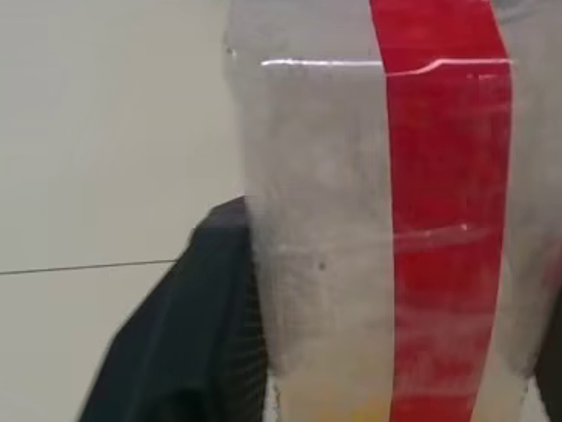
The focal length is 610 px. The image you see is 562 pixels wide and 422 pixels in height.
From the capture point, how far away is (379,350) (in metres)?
0.073

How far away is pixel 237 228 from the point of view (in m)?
0.075

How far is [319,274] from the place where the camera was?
6.9cm

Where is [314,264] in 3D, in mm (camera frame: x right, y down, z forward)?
(4, 6, 68)

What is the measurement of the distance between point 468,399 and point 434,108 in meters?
0.038

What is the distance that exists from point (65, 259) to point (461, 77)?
0.199 m

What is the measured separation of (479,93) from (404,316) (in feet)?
0.089

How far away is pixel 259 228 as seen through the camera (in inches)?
2.80

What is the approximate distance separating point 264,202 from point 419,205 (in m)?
0.017

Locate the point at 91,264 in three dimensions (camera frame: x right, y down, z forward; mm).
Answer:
(-67, 18, 226)

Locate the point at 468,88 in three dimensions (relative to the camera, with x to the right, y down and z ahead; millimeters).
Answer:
(18, -12, 56)

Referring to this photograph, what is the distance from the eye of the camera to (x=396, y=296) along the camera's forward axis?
0.224 ft

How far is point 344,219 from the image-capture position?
6.5cm

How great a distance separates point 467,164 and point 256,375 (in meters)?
0.034

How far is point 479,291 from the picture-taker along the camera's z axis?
0.220ft

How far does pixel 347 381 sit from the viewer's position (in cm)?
7.6

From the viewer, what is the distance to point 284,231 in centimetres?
6.8
